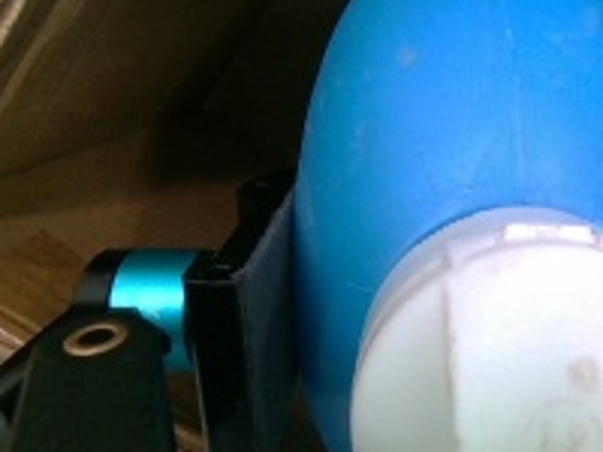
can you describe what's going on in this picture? a close-up shows a big rounded blue container with a white cap filling the right side. a black gripper part with a shiny teal piece is right up against it on the left. the background is brown and fairly dark.
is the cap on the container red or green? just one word white
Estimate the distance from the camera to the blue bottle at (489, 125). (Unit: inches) I'd say 3.0 inches.
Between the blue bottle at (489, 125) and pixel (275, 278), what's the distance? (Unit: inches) I get 1.4 inches.
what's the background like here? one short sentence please it's a dim, brown space with surfaces that look like wood or cardboard.
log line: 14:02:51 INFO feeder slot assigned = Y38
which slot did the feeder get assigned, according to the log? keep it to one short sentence the feeder was assigned slot Y38.
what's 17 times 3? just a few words it's 51
